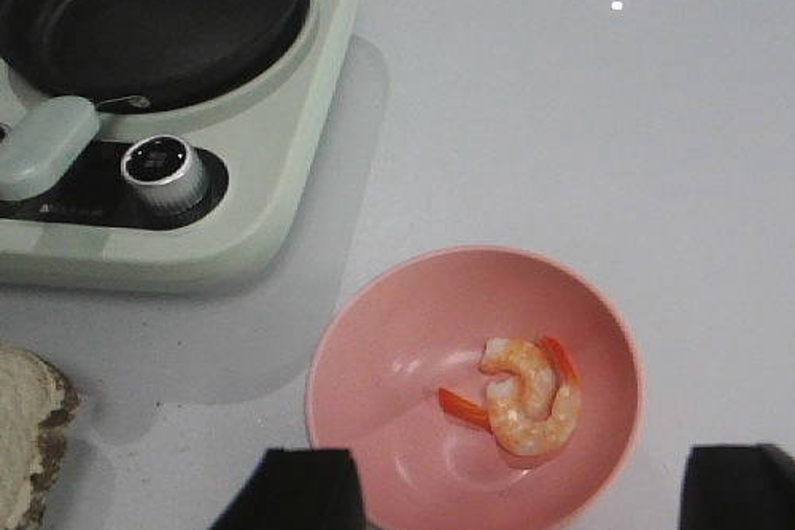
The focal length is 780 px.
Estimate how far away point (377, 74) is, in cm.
49.8
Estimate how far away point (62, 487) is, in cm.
35.4
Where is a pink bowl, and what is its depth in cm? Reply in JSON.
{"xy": [439, 486], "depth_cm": 34.0}
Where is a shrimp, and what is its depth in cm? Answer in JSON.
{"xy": [525, 435], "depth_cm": 34.5}
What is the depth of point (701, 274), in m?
0.409
